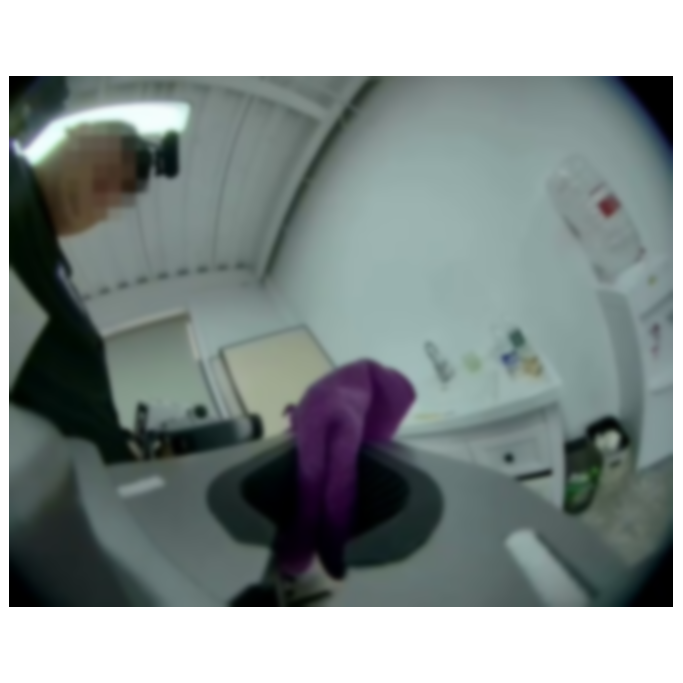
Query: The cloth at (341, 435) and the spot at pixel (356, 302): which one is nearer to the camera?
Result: the cloth at (341, 435)
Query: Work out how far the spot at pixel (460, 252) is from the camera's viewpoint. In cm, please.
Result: around 74.4 centimeters
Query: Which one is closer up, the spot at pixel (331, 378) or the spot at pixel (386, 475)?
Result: the spot at pixel (386, 475)
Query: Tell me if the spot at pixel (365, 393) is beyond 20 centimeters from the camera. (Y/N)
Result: N
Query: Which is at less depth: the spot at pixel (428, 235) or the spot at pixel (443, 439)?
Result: the spot at pixel (443, 439)
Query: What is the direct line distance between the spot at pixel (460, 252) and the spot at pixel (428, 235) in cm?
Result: around 20.4 centimeters
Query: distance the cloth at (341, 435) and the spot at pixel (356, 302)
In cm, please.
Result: around 127.8 centimeters
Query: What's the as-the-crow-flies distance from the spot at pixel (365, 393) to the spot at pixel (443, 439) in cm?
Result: around 73.3 centimeters
